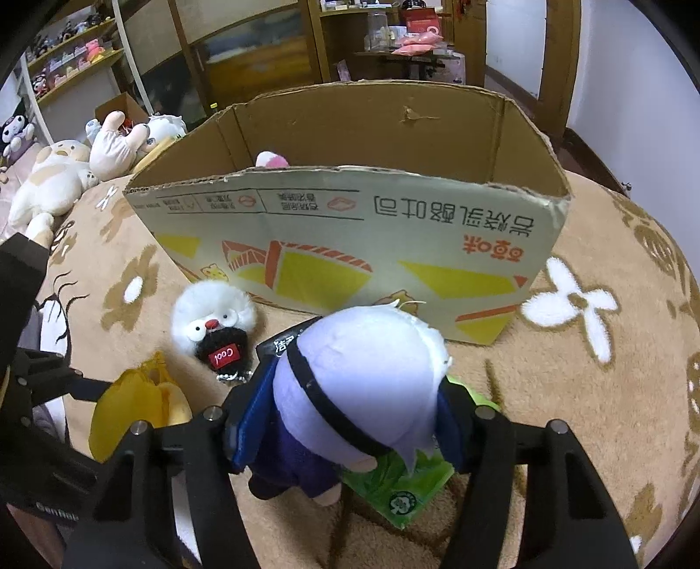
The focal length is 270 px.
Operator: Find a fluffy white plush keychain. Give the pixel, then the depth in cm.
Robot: (215,320), 15 centimeters
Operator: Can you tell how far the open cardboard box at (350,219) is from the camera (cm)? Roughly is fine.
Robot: 10 centimeters
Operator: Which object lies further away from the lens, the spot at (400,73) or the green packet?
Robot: The spot at (400,73)
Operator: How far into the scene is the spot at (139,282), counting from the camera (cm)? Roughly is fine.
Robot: 23 centimeters
